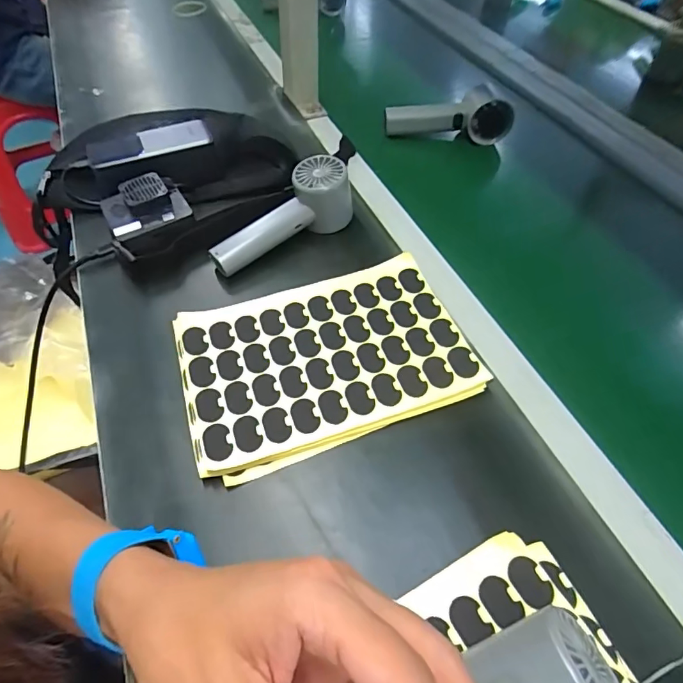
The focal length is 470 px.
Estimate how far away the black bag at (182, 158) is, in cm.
52.4
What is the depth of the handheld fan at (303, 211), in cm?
47.4
